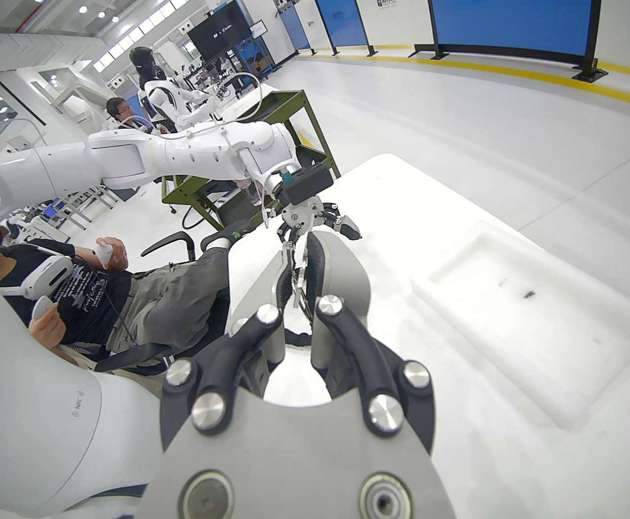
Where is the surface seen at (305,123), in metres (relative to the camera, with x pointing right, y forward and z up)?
(-0.030, 2.810, 1.498)

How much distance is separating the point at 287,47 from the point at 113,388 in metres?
6.490

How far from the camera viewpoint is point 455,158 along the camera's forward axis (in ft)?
4.443

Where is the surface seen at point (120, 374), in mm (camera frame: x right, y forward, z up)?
(-624, 745, -427)

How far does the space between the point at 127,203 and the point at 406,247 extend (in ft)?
16.205

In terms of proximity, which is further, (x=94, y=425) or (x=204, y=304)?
(x=204, y=304)

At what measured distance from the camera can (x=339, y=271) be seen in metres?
0.099

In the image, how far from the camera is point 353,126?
2173 millimetres

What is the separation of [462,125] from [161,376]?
7.123ft

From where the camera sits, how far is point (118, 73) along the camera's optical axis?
4.615 metres

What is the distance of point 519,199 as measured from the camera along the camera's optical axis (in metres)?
1.021

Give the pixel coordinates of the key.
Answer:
(297, 287)

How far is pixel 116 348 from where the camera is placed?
0.771 metres

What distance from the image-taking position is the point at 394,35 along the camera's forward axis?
8.610 ft

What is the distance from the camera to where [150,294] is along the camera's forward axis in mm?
839

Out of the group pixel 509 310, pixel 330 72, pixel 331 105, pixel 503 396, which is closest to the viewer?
pixel 503 396

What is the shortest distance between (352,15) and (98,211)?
531.4 cm

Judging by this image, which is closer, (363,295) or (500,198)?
(363,295)
